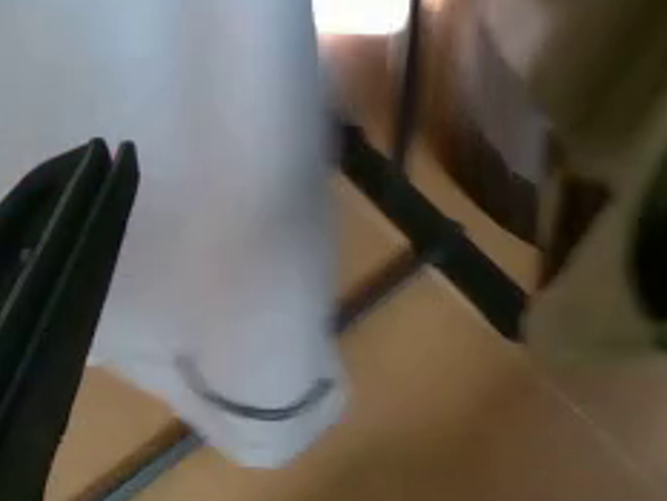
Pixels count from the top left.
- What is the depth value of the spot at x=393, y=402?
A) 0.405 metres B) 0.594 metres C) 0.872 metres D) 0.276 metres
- C) 0.872 metres
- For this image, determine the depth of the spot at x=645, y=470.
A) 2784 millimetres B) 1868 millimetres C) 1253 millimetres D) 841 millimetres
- D) 841 millimetres
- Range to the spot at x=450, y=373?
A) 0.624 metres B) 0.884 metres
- B) 0.884 metres
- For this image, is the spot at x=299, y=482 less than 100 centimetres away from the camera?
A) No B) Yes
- B) Yes
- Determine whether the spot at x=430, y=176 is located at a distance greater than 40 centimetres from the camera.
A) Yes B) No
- A) Yes
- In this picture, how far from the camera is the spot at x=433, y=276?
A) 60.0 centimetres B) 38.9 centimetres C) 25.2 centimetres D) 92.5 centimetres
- D) 92.5 centimetres
